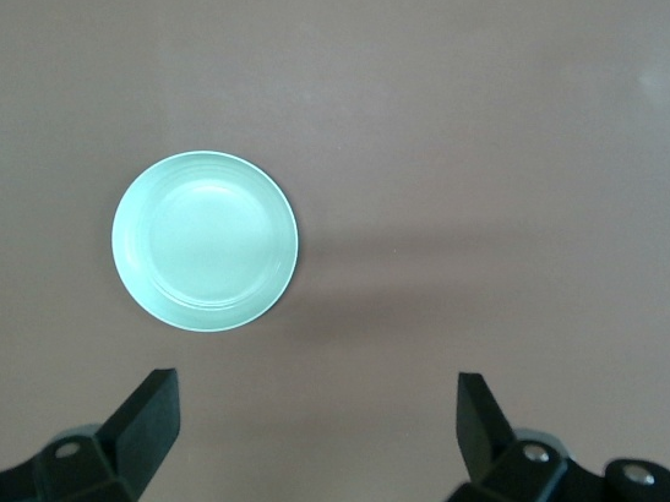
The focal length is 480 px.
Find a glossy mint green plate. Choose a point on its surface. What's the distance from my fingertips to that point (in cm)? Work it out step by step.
Where the fingertips would meet: at (322, 382), depth: about 16.4 cm
Glossy mint green plate: at (205, 241), depth: about 53.1 cm
Ahead = object depth - fingertip depth = 53.1 - 16.4 = 36.7 cm
Right of the fingertips: about -15.5 cm
Down from the fingertips: about -2.4 cm
Distance = sqrt(ahead^2 + right^2 + down^2) = sqrt(36.7^2 + (-15.5)^2 + (-2.4)^2) = 39.9 cm
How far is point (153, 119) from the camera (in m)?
0.52
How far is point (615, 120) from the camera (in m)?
0.55
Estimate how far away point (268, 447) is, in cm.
55.9
